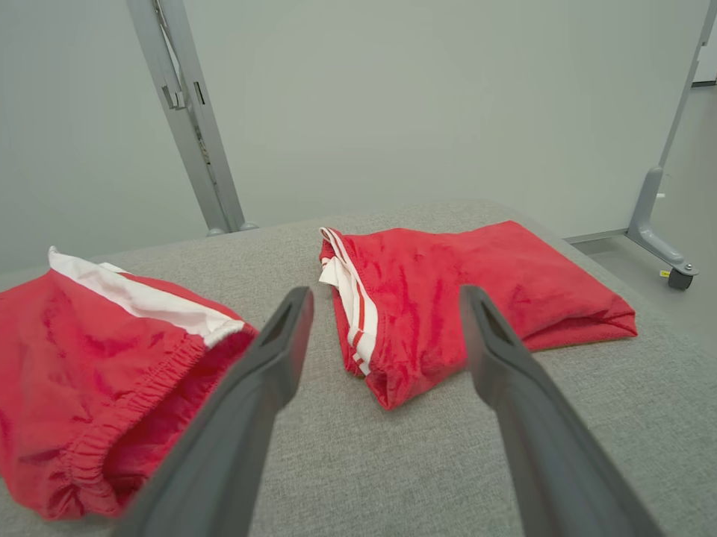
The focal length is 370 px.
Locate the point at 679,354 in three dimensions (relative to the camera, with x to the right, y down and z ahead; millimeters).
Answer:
(205, 55, 224)

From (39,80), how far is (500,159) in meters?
0.80

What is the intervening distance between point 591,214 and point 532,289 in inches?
30.44

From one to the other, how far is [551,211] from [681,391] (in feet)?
2.32

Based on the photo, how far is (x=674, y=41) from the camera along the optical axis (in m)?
0.65

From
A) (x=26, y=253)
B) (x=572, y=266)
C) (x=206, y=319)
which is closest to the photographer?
(x=206, y=319)

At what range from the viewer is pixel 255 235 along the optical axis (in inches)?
16.68

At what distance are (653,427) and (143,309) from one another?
1.036ft

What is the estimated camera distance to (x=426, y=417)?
0.671ft

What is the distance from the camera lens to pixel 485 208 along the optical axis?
0.44m

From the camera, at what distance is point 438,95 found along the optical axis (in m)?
0.66

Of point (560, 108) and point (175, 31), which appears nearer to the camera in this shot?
point (175, 31)

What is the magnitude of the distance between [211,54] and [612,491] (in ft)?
2.27

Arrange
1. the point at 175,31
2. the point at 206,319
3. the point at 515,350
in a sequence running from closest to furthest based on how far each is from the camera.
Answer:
1. the point at 515,350
2. the point at 206,319
3. the point at 175,31

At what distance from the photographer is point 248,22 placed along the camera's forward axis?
559mm

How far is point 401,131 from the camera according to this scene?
0.68m

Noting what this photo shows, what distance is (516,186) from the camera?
780mm

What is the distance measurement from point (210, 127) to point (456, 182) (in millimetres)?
472

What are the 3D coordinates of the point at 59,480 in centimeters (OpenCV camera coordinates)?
(-12.6, 9.0, 15.5)

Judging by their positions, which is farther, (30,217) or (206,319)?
(30,217)

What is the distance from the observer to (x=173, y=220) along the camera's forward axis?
69.9 cm

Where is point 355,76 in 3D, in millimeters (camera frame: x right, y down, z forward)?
(-4, -326, 621)

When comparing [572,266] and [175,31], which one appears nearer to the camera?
[572,266]
